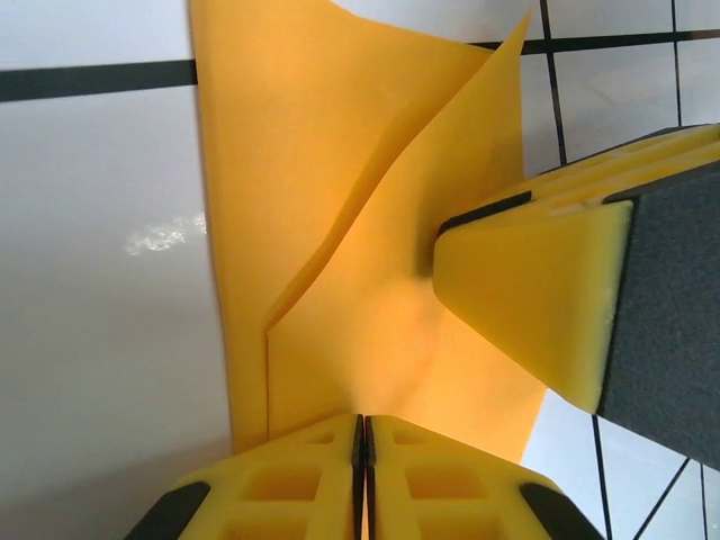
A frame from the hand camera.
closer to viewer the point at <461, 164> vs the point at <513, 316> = The point at <513, 316>.
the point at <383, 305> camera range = 0.096 metres.
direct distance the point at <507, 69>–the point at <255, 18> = 0.072 metres.
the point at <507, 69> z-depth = 0.119 metres.
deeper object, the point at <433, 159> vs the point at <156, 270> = The point at <433, 159>.
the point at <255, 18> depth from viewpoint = 0.077 metres.
